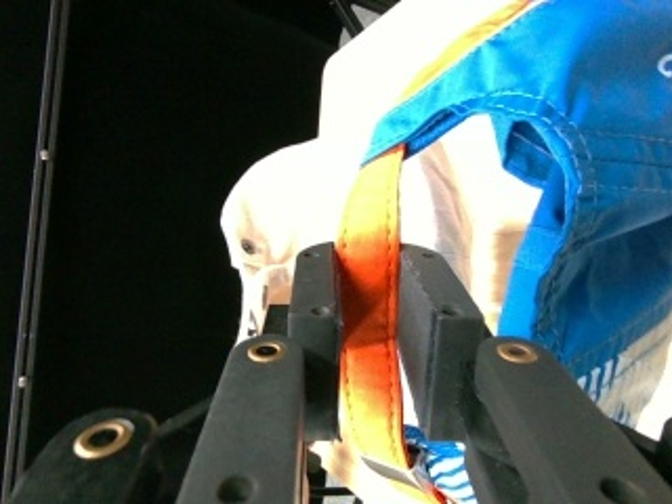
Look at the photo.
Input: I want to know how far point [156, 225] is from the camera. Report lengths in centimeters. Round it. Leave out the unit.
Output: 120
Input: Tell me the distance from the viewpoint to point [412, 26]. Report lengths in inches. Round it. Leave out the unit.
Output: 21
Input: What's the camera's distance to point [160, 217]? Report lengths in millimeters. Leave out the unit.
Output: 1202
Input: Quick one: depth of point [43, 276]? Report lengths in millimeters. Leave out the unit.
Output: 1057
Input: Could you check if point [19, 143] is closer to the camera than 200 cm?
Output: Yes
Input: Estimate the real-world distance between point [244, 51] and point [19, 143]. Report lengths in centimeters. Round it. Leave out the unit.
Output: 66
